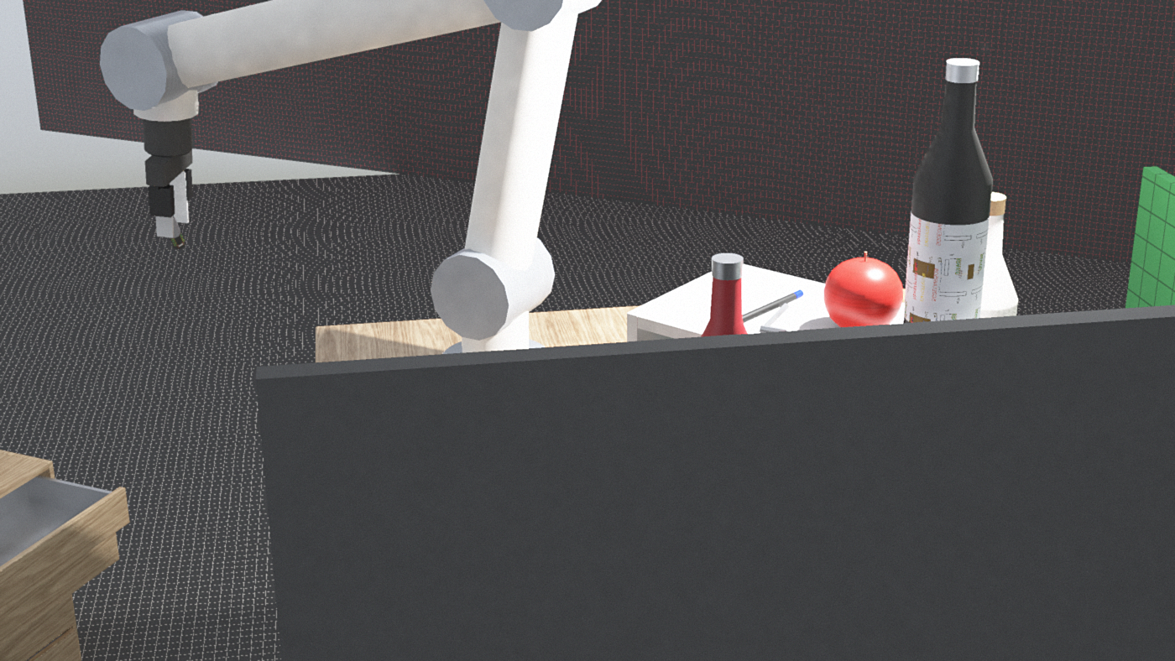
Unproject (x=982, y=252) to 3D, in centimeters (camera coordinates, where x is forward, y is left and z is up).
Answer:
(156.8, -38.7, 7.7)

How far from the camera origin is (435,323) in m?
2.191

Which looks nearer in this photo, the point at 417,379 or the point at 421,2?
the point at 417,379

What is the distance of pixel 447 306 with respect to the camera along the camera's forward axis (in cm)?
192.8

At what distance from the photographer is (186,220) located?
218.5 cm

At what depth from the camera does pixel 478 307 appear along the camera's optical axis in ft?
6.259

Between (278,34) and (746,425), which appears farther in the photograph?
(278,34)

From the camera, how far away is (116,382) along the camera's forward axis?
4.301 m

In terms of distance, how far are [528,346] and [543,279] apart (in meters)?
0.089

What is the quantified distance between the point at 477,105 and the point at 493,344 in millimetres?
4041

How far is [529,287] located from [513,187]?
137 mm

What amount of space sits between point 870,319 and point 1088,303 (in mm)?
3385

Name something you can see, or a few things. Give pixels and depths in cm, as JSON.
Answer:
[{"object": "bottle", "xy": [950, 211], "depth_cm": 154.0}]

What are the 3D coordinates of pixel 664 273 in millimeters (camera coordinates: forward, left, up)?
(5070, -244, 180)

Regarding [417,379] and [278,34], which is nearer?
[417,379]

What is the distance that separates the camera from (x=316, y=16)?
1891 mm

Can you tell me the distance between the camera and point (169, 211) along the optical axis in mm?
2109

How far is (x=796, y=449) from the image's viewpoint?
1.056 meters
